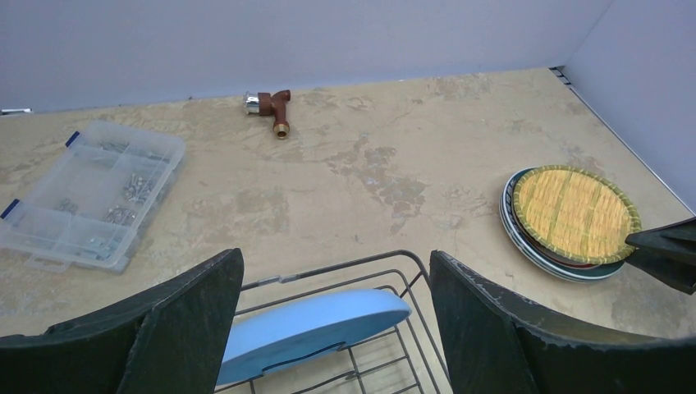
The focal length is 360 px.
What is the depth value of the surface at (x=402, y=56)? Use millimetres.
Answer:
707 millimetres.
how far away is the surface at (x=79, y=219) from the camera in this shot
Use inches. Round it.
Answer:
16 inches.
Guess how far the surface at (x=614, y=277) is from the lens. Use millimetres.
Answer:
540 millimetres.
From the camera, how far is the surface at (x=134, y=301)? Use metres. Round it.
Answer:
0.09 metres.
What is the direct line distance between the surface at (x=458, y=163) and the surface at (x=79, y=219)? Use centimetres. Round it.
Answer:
56 centimetres.
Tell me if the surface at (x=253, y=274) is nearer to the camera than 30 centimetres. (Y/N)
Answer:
N.
